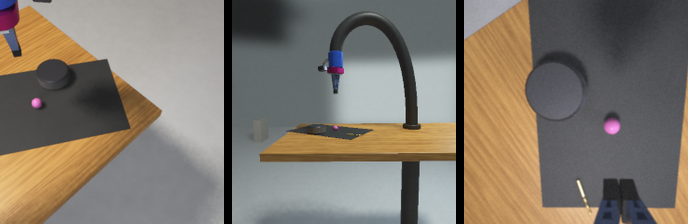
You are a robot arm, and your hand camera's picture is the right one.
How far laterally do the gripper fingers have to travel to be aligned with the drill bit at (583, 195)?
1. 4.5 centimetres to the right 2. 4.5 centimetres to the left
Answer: 2
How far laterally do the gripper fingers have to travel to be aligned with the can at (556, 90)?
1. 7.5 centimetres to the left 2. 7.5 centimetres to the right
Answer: 1
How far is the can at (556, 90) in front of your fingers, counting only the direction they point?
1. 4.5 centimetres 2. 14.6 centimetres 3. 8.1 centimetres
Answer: 2
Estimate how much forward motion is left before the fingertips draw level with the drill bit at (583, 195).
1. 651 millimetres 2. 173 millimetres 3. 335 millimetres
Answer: 2
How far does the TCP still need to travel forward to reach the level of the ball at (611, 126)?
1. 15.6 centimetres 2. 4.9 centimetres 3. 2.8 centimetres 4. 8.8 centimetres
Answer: 1
